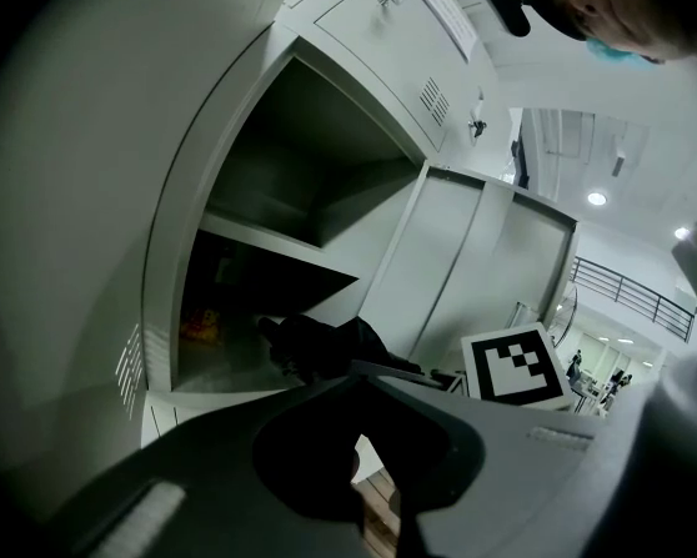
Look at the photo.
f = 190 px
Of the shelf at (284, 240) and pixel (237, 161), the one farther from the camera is pixel (237, 161).
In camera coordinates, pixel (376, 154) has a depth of 0.338 m.
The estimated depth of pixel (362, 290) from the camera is 0.329 m.
